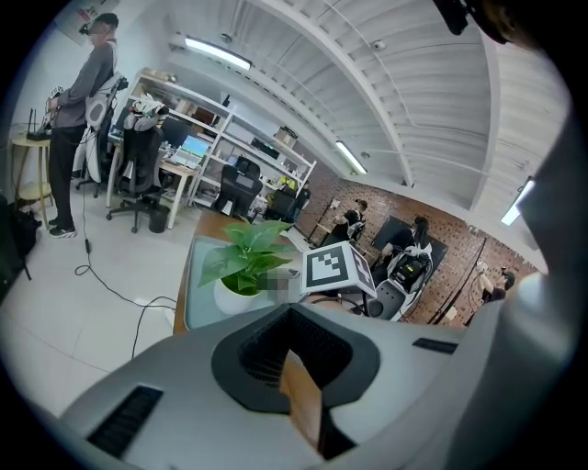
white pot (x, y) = <231, 295>
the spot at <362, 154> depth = 7.9 feet
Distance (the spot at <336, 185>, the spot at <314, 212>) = 4.0 feet
